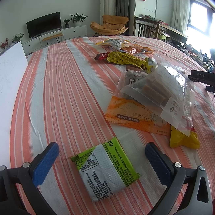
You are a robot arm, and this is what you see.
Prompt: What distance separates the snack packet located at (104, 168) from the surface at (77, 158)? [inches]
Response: That's roughly 1.2 inches.

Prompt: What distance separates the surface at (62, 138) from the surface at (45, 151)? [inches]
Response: That's roughly 1.4 inches.

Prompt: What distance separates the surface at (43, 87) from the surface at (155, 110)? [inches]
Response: That's roughly 8.0 inches.

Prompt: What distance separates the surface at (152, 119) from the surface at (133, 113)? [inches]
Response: That's roughly 1.2 inches.

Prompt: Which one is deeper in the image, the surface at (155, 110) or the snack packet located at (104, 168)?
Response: The surface at (155, 110), by depth.

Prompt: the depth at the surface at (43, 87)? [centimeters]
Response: Estimated at 17.4 centimeters.

